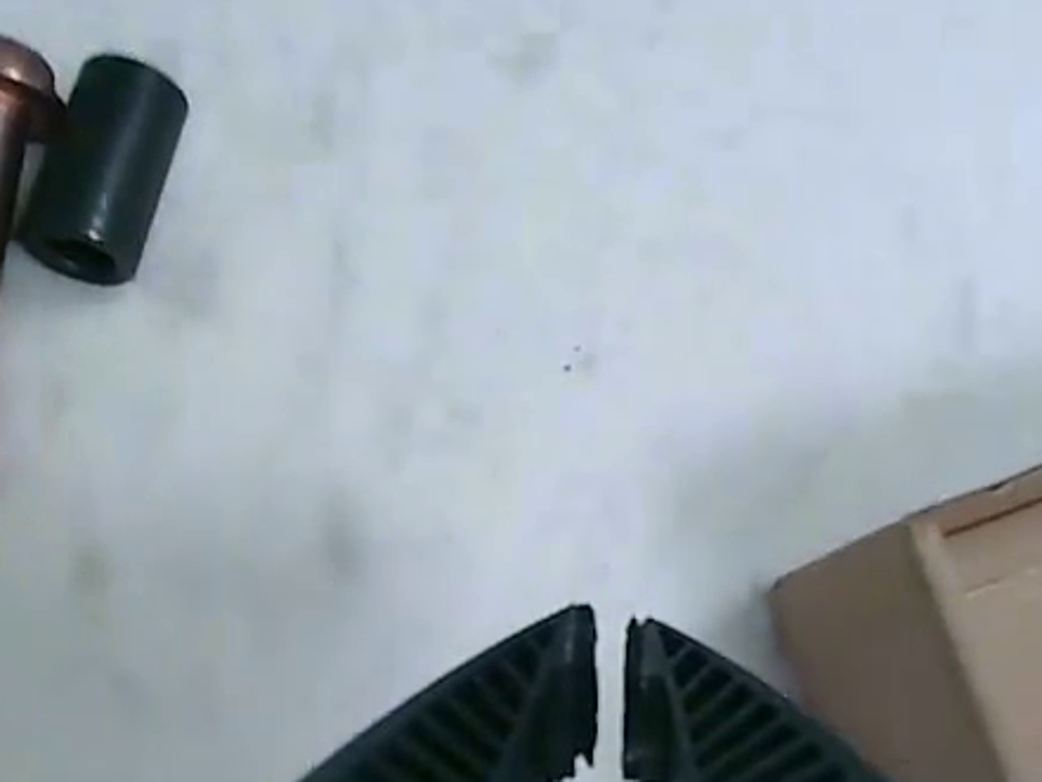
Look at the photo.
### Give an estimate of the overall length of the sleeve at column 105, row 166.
37 mm

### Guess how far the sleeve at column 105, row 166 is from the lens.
167 mm

